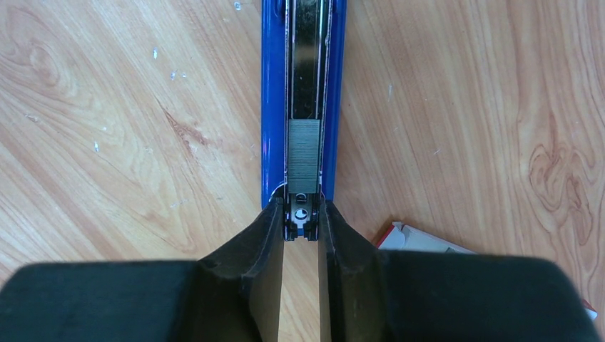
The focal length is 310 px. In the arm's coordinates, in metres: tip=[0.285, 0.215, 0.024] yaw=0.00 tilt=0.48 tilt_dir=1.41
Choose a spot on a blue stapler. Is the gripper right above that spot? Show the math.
Blue stapler: pixel (267, 93)
Going straight down, the gripper lands at: (287, 206)
Offset right in the picture ≈ -0.006 m
Offset up in the picture ≈ 0.054 m
Picture right, in the arm's axes = (cos(yaw), sin(yaw)) = (cos(0.00), sin(0.00)) = (1.000, 0.000)
Picture up, in the arm's axes = (-sin(yaw), cos(yaw)) = (0.000, 1.000)
Move = offset right × picture right + offset up × picture up = -0.006 × (1.000, 0.000) + 0.054 × (0.000, 1.000) = (-0.006, 0.054) m
New position = tip + move = (0.285, 0.215) + (-0.006, 0.054) = (0.279, 0.269) m
Length of the move = √((-0.006)² + 0.054²) = 0.054 m
Lined up (within 0.02 m)? 0.054 ≥ 0.02, so no
